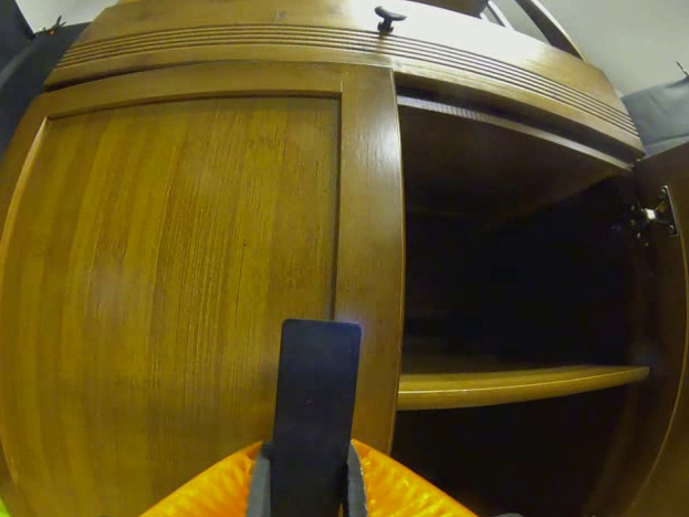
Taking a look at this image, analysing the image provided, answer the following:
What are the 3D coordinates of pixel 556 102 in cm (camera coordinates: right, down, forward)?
(18.8, -15.4, 24.0)

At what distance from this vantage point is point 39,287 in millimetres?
144

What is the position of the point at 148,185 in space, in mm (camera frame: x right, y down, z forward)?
(-104, -47, 167)

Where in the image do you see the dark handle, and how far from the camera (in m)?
(316,396), 0.128 m

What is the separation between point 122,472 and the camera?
12.9cm

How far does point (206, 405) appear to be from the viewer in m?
0.148

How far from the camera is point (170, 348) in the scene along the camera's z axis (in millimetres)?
152

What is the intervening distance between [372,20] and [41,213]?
11.60 inches

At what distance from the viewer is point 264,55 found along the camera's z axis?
0.207m

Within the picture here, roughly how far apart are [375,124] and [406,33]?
0.134 m

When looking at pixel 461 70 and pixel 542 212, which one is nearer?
pixel 461 70

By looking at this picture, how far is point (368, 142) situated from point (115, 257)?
0.504 ft

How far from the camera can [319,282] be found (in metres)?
0.173

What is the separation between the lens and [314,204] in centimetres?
17.8

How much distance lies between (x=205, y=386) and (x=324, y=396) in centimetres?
6.4

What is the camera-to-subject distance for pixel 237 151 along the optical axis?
17.8cm

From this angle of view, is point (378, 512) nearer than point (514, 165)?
Yes

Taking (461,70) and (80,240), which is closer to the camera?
(80,240)
